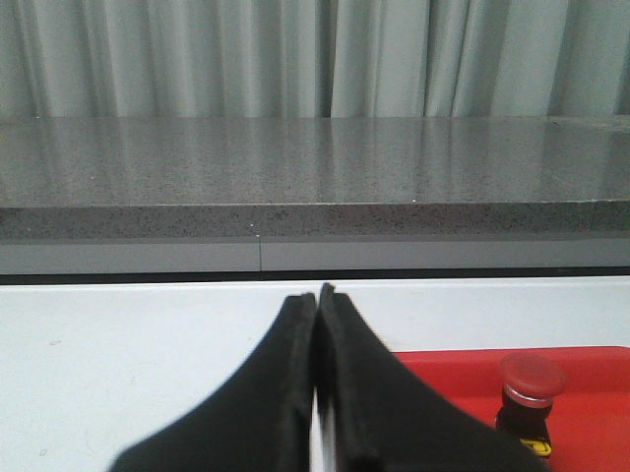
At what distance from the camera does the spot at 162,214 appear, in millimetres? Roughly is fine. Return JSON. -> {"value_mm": 540}
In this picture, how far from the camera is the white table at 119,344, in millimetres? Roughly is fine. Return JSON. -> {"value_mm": 457}
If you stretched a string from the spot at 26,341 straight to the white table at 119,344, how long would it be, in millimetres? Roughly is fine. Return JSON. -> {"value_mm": 91}
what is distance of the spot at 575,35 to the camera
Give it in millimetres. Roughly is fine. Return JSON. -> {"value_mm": 1143}
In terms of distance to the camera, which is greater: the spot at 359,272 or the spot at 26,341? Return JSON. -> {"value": "spot at 359,272"}
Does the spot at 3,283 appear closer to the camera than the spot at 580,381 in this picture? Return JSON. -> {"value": false}
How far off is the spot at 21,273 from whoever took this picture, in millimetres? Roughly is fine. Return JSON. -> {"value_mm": 577}
